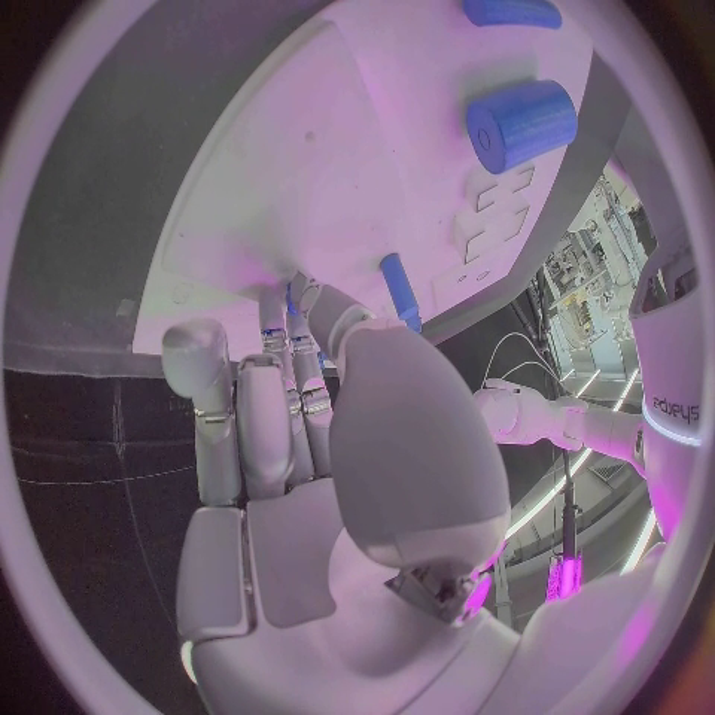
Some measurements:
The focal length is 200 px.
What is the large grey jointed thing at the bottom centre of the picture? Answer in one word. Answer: Hand
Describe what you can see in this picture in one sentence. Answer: My grey robotic hand is reaching over a pale board with blue cylindrical pieces on it, with part of a white robot and some bright strip lights visible to the right.
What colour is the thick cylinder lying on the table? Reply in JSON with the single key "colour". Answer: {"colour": "blue"}
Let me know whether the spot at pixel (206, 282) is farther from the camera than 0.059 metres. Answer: Yep
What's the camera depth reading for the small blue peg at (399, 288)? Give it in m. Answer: 0.135 metres
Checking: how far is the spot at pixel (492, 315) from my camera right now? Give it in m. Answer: 0.677 metres
